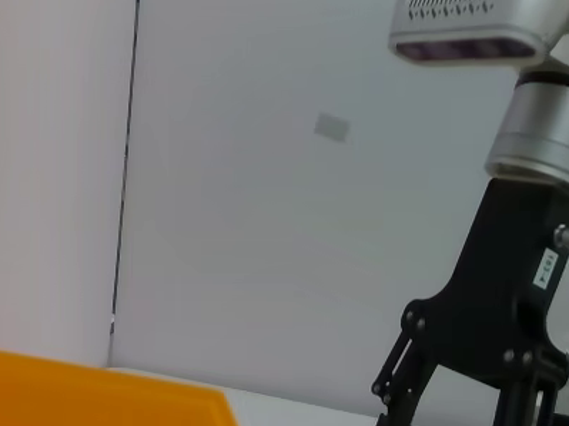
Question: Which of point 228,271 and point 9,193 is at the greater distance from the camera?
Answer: point 228,271

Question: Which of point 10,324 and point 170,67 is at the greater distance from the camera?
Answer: point 170,67

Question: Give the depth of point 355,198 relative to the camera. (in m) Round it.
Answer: 0.77

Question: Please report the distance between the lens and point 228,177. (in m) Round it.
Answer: 0.79

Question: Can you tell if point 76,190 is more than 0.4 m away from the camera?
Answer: yes

